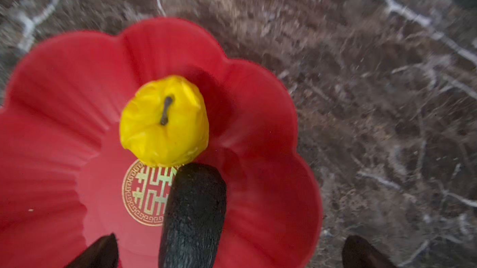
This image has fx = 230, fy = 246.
end effector to the dark oblong fruit @ (193, 231) axial (centimetres) = 4.8
the round yellow fruit @ (164, 122) offset from the jaw tips along pointing direction (centimetres) = 7.5
left or right from the gripper to the red flower-shaped fruit bowl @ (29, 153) = left
the round yellow fruit @ (164, 122) up/down offset (gripper frame) (centimetres) = 1.4 up
end effector to the red flower-shaped fruit bowl axial (centimetres) = 8.4
